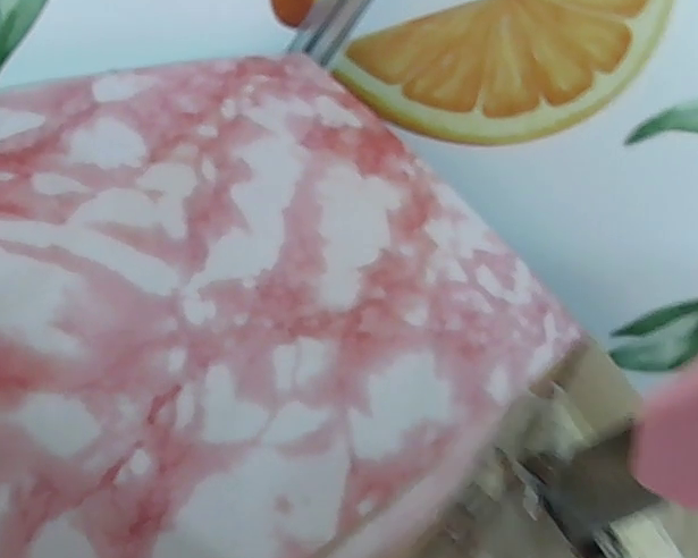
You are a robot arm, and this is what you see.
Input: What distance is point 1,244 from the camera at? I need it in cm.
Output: Around 31.8 cm
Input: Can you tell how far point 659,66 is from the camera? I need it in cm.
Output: Around 57.9 cm
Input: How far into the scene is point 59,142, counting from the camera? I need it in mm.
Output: Around 391 mm
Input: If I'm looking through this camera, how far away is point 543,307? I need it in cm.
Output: Around 60.3 cm
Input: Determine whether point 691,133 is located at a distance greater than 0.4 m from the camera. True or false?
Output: True
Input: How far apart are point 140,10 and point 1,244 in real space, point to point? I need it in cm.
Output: Around 23.2 cm
